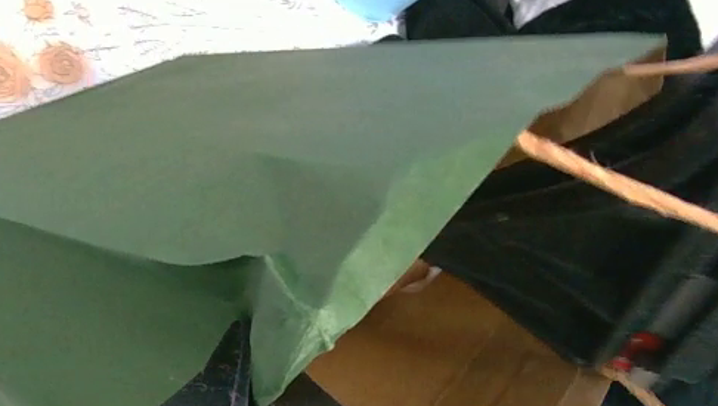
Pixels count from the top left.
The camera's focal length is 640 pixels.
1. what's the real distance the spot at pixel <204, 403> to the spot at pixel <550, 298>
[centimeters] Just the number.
17
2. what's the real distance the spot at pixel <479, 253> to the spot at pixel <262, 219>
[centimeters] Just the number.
12
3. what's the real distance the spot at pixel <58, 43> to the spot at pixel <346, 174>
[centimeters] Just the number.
34
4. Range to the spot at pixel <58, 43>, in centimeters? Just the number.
39
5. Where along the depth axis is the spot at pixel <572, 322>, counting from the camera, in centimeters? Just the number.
23
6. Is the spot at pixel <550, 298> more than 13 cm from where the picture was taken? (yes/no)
yes
